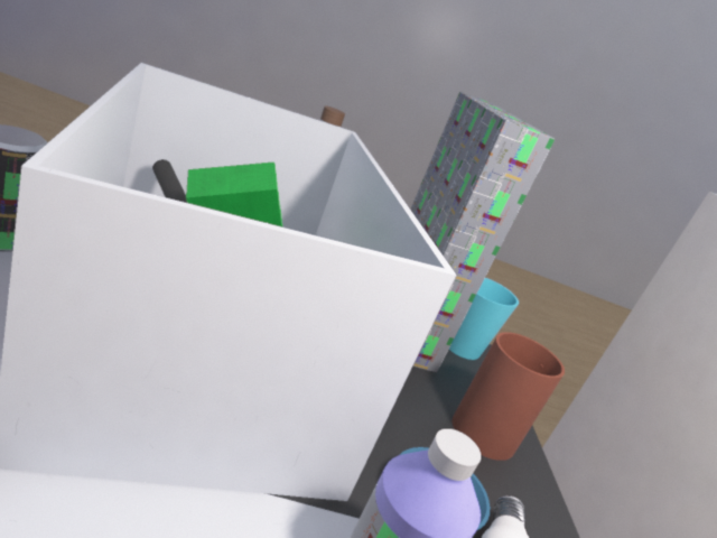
Can you tell how much farther the camera is from the box at pixel [473, 203] than from the bottle at pixel [426, 493] (cm)? Format: JSON

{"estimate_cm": 25.2}

Let me check the distance from the bottle at pixel [426, 493] to the box at pixel [473, 203]. Measure in cm. Format: JSON

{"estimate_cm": 33.6}

How much distance separates the camera from the cup at pixel [483, 319] (cm)? Format: JSON

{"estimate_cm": 70.4}

what is distance of point [322, 521] to the camera
Measure in cm. Format: JSON

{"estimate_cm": 42.4}

